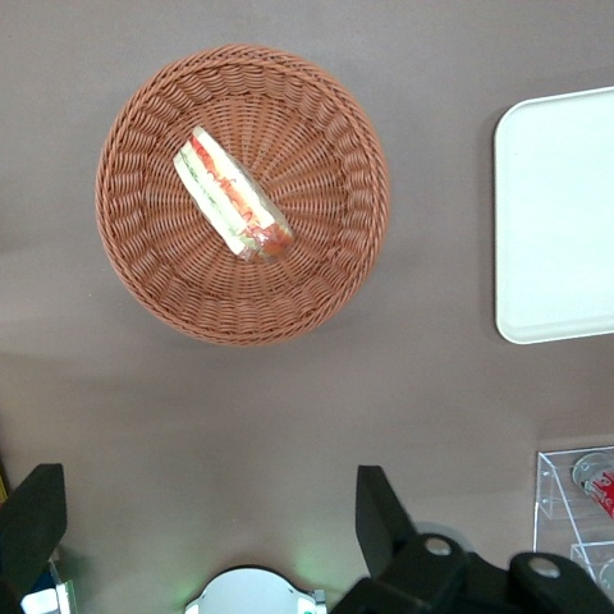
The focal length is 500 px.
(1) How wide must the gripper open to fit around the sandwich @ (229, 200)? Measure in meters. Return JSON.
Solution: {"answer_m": 0.052}
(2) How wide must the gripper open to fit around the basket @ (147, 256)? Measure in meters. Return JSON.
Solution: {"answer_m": 0.291}
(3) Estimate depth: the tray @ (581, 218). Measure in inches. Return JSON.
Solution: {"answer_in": 21.1}
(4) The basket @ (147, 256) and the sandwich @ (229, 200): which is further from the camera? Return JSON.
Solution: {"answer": "basket"}
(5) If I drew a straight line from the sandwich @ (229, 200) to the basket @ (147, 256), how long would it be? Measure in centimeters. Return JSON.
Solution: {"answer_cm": 14.1}
